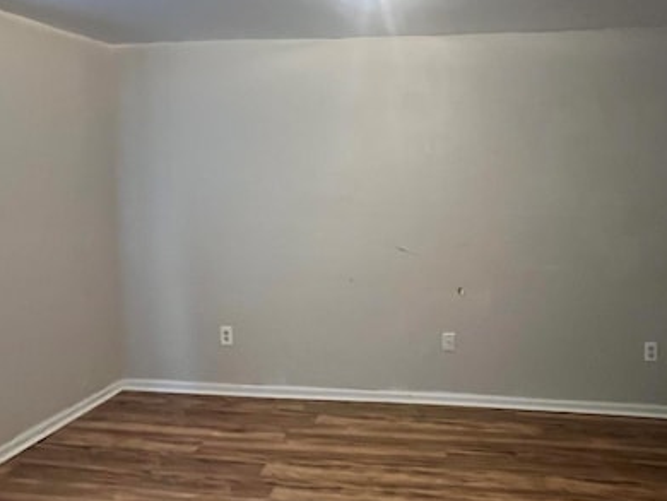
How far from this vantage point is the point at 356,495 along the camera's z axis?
2.93 m

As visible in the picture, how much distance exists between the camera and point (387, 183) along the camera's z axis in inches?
156

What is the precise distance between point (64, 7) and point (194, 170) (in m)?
1.32

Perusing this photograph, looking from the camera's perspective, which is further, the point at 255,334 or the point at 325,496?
the point at 255,334

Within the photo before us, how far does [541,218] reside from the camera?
149 inches

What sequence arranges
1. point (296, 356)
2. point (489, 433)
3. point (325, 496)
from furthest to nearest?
1. point (296, 356)
2. point (489, 433)
3. point (325, 496)

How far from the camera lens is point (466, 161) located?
384 centimetres

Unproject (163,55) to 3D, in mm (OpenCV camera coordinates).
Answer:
(-1101, -1276, 4195)

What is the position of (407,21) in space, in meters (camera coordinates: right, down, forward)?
(0.41, -1.26, 3.42)

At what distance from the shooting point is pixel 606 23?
11.1 ft

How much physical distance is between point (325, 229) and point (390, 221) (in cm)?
42

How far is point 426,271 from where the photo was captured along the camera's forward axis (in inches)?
157

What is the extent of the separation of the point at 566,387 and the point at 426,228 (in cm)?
128

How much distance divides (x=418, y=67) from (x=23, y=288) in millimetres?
2540

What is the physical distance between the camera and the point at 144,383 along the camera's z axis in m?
4.49

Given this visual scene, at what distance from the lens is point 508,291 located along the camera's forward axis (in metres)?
3.87

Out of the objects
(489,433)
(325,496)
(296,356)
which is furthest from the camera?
(296,356)

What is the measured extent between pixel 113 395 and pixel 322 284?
155cm

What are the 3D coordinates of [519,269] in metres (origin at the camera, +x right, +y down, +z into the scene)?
(1.13, 0.11, 3.84)

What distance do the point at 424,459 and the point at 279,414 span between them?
3.41 ft

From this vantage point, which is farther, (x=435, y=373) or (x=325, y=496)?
(x=435, y=373)

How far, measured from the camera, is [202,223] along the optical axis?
168 inches

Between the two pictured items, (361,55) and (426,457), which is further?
(361,55)
